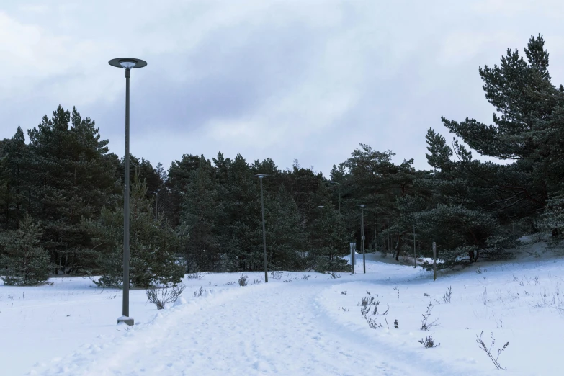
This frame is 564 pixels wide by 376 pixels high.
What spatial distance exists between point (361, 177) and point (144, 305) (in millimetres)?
48853

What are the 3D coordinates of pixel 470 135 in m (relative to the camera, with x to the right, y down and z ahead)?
(11.14, -3.09, 24.97)

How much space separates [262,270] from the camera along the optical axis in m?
45.7

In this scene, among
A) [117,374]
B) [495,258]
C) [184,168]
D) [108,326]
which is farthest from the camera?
[184,168]

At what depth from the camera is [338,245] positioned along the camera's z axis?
158 feet

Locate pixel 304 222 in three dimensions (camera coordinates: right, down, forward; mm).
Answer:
(3503, 5367, 66125)

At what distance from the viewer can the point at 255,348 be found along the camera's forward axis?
7.76 meters

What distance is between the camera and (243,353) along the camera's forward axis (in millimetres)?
7348

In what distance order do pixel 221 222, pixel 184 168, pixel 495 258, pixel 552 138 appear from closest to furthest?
pixel 552 138, pixel 495 258, pixel 221 222, pixel 184 168

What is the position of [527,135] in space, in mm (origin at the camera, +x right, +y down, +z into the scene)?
(11535, -2452, 19797)

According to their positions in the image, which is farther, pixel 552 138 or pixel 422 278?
pixel 422 278

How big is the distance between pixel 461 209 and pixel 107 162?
103 ft

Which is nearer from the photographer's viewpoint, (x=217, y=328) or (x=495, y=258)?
(x=217, y=328)

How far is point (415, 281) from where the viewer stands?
82.4 feet

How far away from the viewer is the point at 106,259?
73.9 feet

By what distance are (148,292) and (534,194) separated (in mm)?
20864

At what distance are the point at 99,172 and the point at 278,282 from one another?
1913 centimetres

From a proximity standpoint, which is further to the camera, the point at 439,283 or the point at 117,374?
the point at 439,283

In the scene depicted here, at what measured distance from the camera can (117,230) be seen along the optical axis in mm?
22859

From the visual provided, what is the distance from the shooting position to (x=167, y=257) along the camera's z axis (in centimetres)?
2350

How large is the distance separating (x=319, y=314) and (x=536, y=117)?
1721 centimetres

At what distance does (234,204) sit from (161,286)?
778 inches

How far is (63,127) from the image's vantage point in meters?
37.3
